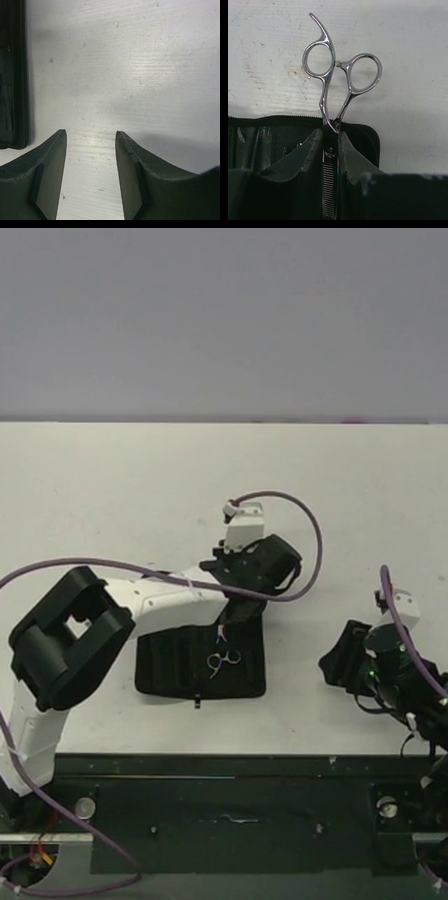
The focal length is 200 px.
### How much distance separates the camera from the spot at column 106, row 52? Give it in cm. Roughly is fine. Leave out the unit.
19

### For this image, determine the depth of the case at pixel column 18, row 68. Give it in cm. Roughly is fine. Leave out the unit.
22

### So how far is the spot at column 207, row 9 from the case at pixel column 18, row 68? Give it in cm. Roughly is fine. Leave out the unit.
19

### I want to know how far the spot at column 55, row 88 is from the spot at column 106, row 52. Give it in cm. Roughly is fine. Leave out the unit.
7

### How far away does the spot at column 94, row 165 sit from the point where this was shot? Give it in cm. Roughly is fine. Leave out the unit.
21

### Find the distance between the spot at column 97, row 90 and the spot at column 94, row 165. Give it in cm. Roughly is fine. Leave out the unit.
8

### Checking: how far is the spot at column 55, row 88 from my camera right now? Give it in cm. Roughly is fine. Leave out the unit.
22

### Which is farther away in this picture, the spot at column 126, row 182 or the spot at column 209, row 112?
spot at column 209, row 112

